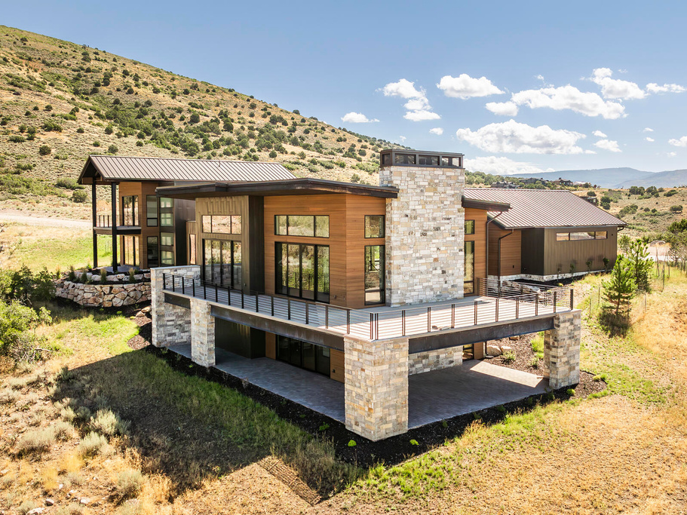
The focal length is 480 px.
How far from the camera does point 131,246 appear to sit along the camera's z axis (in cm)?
2641

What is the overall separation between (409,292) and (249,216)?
604 cm

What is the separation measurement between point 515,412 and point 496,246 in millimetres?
11331

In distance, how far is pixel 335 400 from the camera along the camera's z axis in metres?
13.3

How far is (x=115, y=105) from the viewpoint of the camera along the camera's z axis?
59725mm

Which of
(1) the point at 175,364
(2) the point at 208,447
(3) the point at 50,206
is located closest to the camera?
(2) the point at 208,447

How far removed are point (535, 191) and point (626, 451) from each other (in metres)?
19.0

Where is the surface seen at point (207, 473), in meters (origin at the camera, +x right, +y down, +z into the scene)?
(-2.80, 4.48, 10.01)

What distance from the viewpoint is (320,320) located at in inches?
507

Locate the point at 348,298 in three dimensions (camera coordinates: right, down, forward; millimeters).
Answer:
(140, 1206, 14220)

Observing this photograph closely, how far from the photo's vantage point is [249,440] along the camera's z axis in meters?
11.3

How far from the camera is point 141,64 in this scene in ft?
256

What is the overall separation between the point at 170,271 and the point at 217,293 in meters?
2.99

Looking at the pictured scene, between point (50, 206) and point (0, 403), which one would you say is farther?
point (50, 206)

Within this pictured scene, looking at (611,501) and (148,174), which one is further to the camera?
(148,174)

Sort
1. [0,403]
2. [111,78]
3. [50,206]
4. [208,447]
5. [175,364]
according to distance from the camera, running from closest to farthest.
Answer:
[208,447] → [0,403] → [175,364] → [50,206] → [111,78]

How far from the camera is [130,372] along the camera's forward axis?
16114 mm

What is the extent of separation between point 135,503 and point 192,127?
57.0m

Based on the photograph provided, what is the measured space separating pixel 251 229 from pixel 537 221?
14.1m

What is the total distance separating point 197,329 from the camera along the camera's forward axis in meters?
16.8

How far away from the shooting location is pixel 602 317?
747 inches

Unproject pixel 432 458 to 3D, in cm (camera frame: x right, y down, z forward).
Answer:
(189, 426, 1015)
